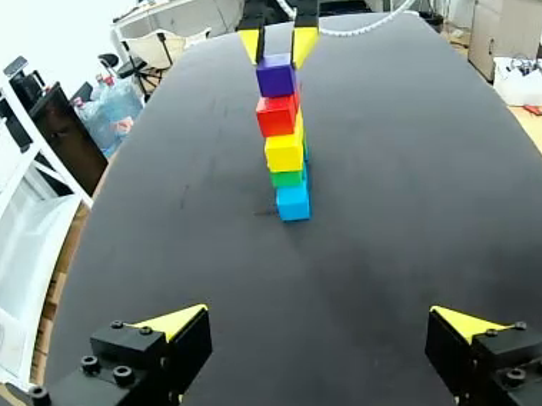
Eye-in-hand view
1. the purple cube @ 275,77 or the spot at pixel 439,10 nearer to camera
the purple cube @ 275,77
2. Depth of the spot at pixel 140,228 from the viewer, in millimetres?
371 millimetres
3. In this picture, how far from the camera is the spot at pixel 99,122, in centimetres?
181.9 centimetres
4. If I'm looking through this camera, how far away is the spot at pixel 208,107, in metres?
0.523 metres
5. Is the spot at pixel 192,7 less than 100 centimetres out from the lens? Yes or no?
no
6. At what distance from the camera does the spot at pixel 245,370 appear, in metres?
0.233 metres
